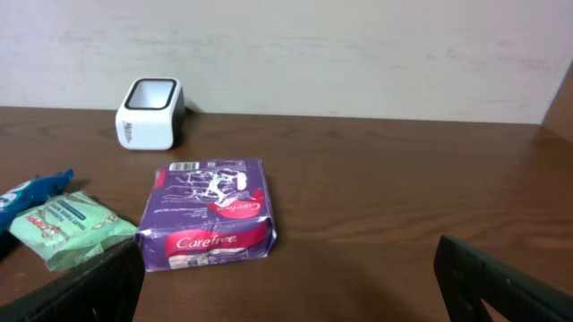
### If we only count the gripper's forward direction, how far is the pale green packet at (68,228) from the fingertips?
About 155 mm.

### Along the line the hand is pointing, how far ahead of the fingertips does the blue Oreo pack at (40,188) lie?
About 214 mm.

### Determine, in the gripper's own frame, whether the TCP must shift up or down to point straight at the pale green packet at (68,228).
Down.

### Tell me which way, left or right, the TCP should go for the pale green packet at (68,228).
Left.

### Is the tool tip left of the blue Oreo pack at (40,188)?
No.

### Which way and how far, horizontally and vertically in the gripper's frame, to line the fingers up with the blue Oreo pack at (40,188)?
Left by 282 mm, down by 96 mm.

